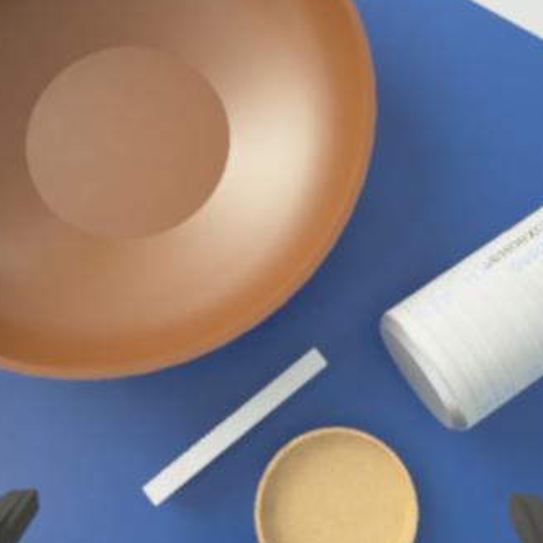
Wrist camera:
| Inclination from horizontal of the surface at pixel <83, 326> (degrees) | 35 |
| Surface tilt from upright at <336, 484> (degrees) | 90 |
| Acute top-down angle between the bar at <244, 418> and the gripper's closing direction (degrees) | 39 |
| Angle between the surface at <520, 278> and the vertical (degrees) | 67 |
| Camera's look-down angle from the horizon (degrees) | 82 |
